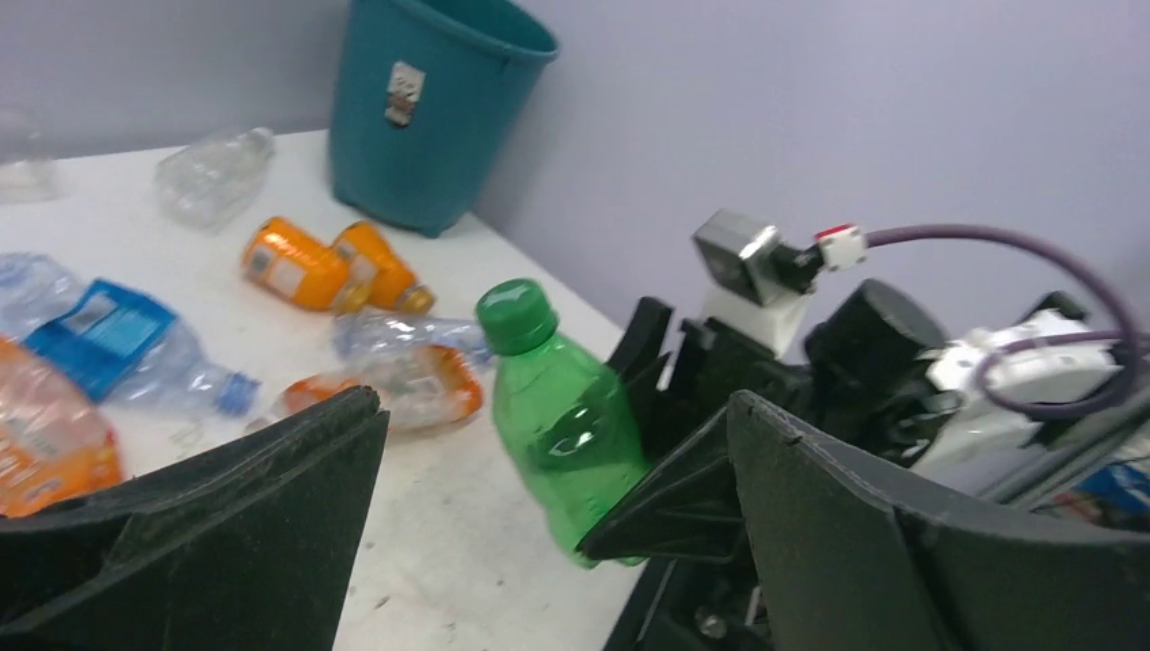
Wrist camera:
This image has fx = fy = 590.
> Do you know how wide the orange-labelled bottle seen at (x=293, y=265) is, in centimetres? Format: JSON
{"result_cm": 6.2}
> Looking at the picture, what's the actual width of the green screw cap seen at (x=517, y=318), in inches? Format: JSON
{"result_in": 1.1}
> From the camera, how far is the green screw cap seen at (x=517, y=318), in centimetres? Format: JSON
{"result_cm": 23.3}
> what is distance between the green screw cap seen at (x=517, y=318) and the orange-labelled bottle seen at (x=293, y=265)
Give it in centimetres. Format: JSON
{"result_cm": 40.7}
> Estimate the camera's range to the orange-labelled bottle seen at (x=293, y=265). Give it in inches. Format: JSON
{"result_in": 21.8}
